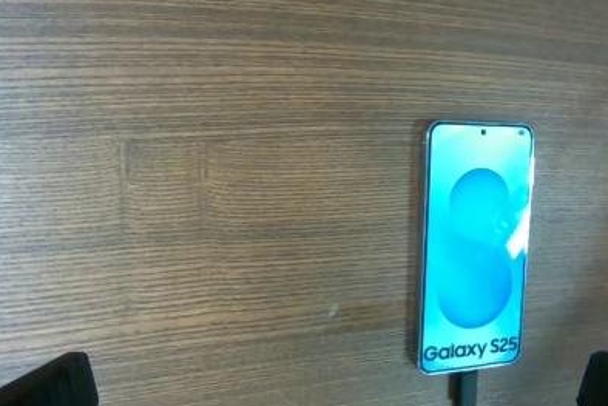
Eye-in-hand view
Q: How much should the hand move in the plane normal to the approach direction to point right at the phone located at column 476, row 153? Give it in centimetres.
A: right: 7.7 cm, down: 2.9 cm
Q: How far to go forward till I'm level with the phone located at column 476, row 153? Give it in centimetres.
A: 19.9 cm
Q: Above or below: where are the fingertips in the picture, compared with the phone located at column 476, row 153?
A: below
